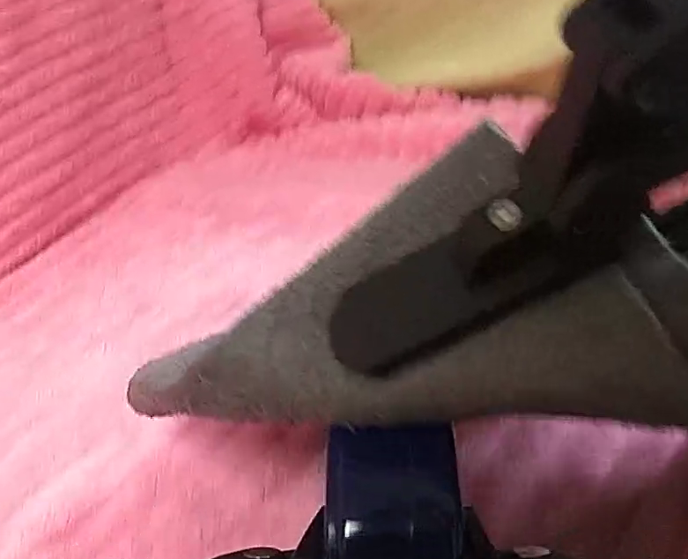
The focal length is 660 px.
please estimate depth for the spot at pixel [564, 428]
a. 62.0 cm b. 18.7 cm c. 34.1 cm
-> b
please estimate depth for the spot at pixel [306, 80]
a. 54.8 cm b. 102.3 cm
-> a
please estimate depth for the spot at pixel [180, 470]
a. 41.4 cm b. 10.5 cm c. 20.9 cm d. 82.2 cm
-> c
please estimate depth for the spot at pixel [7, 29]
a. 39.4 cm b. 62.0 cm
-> a
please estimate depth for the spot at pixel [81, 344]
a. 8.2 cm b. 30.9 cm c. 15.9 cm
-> b
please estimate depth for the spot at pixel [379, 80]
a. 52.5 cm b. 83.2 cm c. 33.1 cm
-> a
